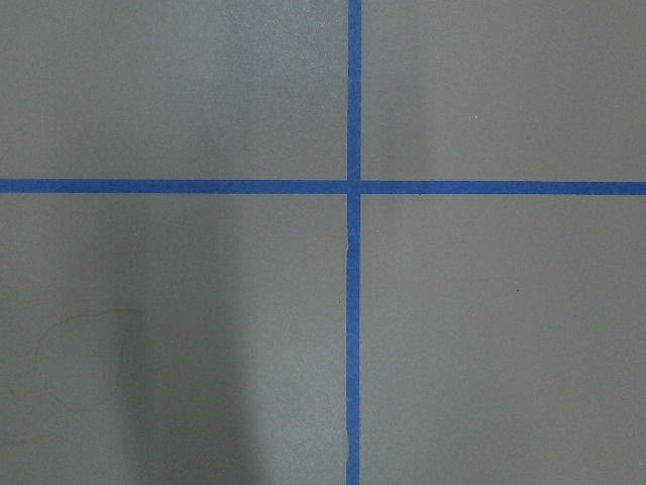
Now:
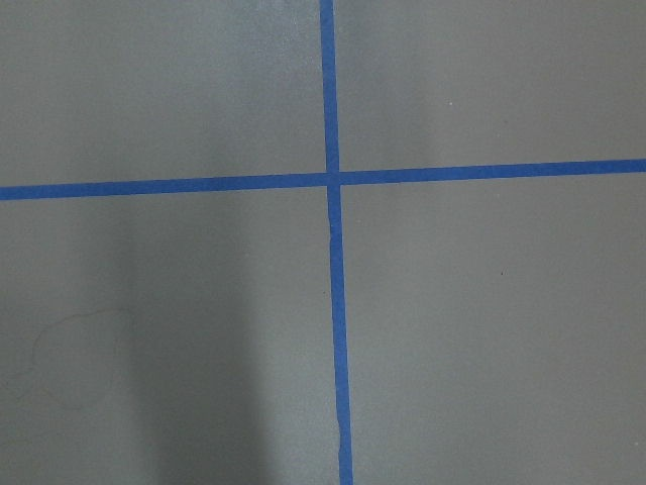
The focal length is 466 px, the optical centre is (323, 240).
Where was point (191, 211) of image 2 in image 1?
[207, 214]
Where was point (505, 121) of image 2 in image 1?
[528, 137]
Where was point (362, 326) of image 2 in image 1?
[376, 338]
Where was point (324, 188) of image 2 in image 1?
[344, 196]
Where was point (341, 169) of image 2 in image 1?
[363, 177]
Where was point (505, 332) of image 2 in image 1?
[517, 349]
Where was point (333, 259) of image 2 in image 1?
[350, 268]
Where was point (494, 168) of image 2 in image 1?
[515, 183]
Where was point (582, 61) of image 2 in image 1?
[608, 80]
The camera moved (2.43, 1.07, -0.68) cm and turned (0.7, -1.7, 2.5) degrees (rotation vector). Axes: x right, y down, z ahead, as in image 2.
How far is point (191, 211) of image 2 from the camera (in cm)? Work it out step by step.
Match in image 1: (207, 214)
Lens distortion: small
With the camera's turn undone = (207, 214) rotated by (-0.7, 1.7, -2.5) degrees = (221, 225)
Shift in x = 221 - 191 = 30 px
Pixels from centre = 221 - 323 = -102 px
Depth = (focal length · move right - pixels from centre · move ahead) / shift = (466 · 2.43 - (-102) · (-0.68)) / 30 = (1132.38 - 69.36) / 30 = 1063.02 / 30 = 35.4 cm
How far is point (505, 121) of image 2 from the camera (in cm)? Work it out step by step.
Match in image 1: (528, 137)
Lens distortion: small
With the camera's turn undone = (528, 137) rotated by (-0.7, 1.7, -2.5) degrees = (539, 132)
Shift in x = 539 - 505 = 34 px
Pixels from centre = 539 - 323 = 216 px
Depth = (focal length · move right - pixels from centre · move ahead) / shift = (466 · 2.43 - 216 · (-0.68)) / 34 = (1132.38 - (-146.88)) / 34 = 1279.26 / 34 = 37.6 cm
